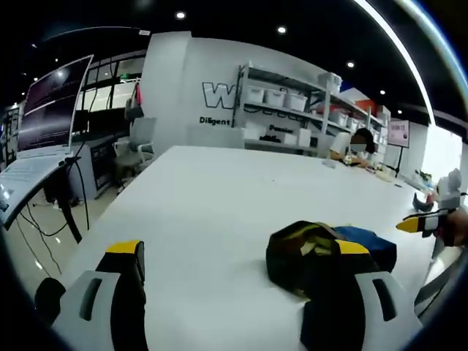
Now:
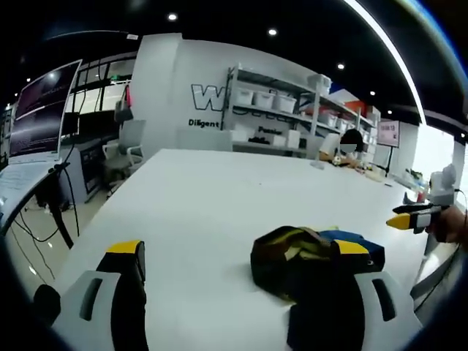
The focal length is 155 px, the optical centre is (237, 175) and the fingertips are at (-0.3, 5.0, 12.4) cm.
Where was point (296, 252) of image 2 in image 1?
[311, 248]
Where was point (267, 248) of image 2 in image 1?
[283, 242]
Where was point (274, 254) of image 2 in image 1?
[291, 249]
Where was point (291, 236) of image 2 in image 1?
[307, 231]
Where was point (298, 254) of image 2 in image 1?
[313, 250]
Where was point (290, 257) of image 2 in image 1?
[306, 252]
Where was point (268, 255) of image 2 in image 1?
[285, 249]
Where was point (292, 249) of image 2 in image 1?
[308, 245]
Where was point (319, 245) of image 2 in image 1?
[333, 241]
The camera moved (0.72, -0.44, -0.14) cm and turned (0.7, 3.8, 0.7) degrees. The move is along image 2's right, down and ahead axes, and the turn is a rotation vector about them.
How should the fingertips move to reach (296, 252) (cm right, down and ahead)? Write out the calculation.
Match in image 1: (311, 248)
Lens distortion: too large to triangulate
Depth ≈ 19.0 cm
Right of the camera ≈ 8.4 cm
Down from the camera ≈ 11.1 cm
Offset = (right, down, depth) − fingertips = (8.4, 11.1, 19.0) − (-0.3, 5.0, 12.4) = (8.7, 6.1, 6.6) cm
If I closed now, would that point be between the fingertips? no
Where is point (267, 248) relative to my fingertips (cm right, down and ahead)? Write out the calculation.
Match in image 1: (283, 242)
Lens distortion: small
With the camera's turn undone = (283, 242) rotated by (-0.7, -3.8, -0.7) degrees = (273, 243)
Disparity in x = 273 − 267 = 6 px, too small to triangulate
Depth ≈ 19.4 cm
Right of the camera ≈ 4.1 cm
Down from the camera ≈ 10.1 cm
Offset = (right, down, depth) − fingertips = (4.1, 10.1, 19.4) − (-0.3, 5.0, 12.4) = (4.4, 5.1, 7.0) cm
If I closed now, would that point be between the fingertips? no
